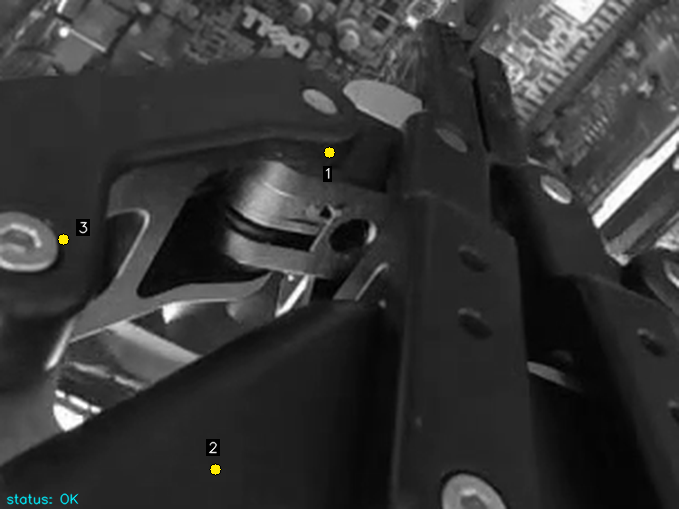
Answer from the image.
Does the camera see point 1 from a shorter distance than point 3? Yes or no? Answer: no
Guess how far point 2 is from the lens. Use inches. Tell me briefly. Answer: It's 2.8 inches away.
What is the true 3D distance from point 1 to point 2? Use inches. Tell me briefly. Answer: About 2.2 inches.
